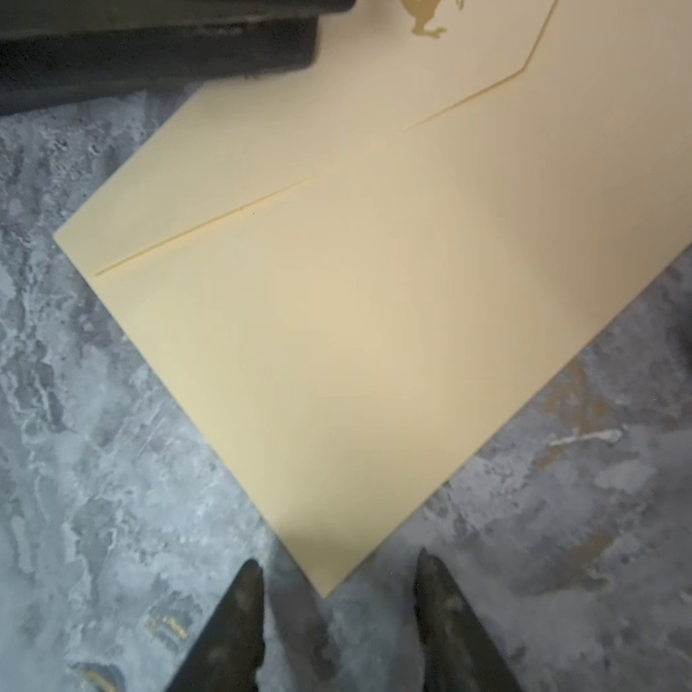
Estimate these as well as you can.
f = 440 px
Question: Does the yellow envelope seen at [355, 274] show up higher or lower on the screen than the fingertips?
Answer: higher

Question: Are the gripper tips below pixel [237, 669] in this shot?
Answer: no

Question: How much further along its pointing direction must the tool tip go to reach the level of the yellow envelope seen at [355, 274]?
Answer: roughly 3.8 cm

